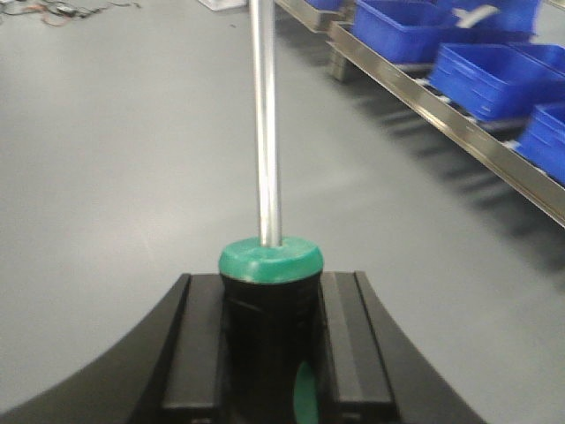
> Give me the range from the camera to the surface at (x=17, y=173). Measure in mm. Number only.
1686
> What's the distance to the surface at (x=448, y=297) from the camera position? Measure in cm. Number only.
145.1
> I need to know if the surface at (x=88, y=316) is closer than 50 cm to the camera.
No.
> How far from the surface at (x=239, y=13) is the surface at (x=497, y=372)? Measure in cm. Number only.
261.4
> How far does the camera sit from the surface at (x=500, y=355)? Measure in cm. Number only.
131.3
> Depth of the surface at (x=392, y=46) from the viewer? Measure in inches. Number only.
71.4
